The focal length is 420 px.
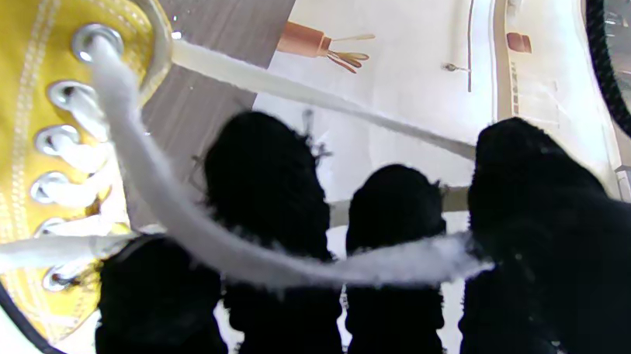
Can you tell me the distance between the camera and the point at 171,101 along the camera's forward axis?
333 mm

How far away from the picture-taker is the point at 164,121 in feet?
1.085

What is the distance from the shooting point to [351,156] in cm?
53.3

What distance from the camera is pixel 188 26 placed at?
1.038 ft
